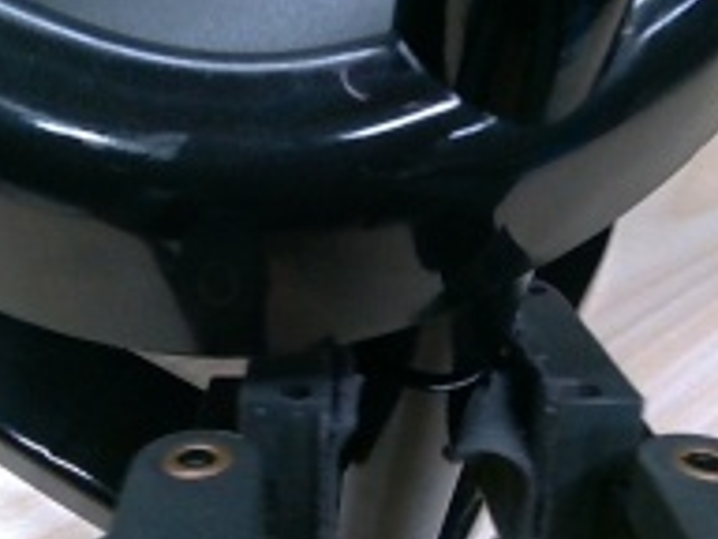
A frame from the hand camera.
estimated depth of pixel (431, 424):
88 millimetres
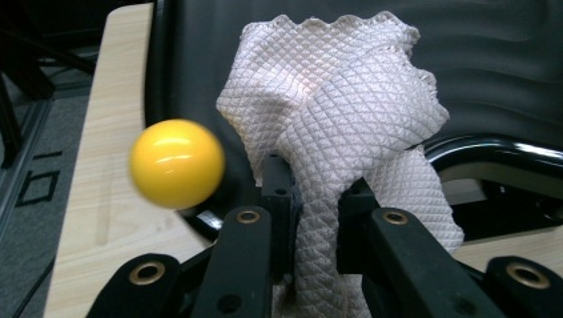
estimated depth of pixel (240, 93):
97 millimetres
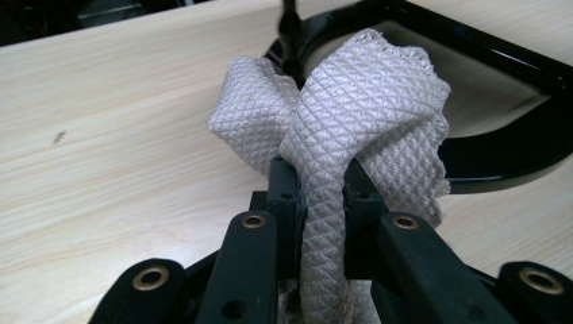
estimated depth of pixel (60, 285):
162 millimetres
